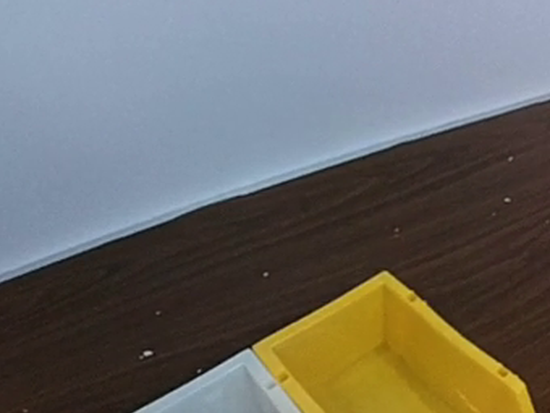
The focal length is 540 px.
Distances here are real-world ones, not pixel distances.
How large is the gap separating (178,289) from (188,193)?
150 mm

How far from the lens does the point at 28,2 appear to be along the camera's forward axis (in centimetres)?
46.5

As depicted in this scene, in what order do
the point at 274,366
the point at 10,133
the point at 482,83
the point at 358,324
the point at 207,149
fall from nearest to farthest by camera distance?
1. the point at 274,366
2. the point at 358,324
3. the point at 10,133
4. the point at 207,149
5. the point at 482,83

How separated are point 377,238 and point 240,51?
0.816 feet

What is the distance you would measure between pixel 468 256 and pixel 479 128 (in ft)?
0.839

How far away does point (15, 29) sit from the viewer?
1.555ft

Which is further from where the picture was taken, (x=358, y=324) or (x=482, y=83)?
(x=482, y=83)

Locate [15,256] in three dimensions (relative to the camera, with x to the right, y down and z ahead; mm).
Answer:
(-310, 56, 600)

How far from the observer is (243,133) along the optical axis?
2.080ft

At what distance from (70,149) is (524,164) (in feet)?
1.748

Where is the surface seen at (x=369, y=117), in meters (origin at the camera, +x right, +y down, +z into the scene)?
(0.120, -0.114, 0.684)

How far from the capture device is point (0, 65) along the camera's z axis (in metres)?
0.486

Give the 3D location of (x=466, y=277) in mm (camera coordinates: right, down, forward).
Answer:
(181, 68, 492)

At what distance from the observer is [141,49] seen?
535 millimetres

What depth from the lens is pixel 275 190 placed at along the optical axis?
0.640 metres

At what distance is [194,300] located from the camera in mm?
518

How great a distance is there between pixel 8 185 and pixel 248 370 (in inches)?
14.39

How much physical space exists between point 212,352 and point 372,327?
14.4 cm

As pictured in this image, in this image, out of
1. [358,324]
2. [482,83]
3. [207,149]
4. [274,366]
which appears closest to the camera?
[274,366]

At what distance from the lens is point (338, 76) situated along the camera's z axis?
25.08 inches

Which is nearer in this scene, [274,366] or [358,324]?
[274,366]

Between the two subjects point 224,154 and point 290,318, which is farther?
point 224,154

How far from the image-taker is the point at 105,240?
61.0 centimetres
